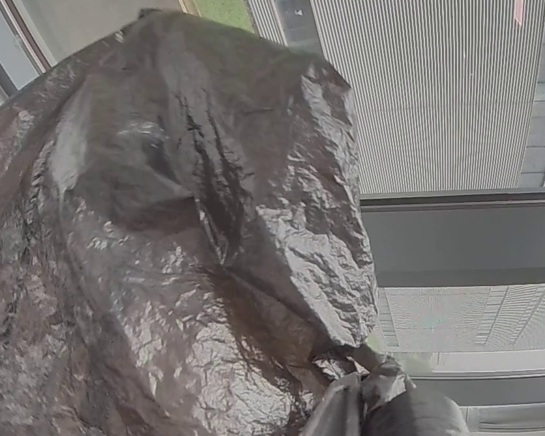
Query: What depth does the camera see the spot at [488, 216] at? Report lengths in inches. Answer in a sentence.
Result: The estimated depth of the spot at [488, 216] from the camera is 21.4 in.
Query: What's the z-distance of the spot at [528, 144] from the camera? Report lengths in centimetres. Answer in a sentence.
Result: The distance from the camera to the spot at [528, 144] is 45.5 cm.
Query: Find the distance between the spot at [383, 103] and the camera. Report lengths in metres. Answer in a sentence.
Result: Along the camera's viewing axis, the spot at [383, 103] is 0.496 m out.
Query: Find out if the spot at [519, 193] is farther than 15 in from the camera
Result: yes
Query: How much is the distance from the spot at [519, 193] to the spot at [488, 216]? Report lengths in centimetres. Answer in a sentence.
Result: The distance of the spot at [519, 193] from the spot at [488, 216] is about 8.6 cm.
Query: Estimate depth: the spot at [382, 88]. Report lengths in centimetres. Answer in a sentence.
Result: The camera sees the spot at [382, 88] at a depth of 47.7 cm.
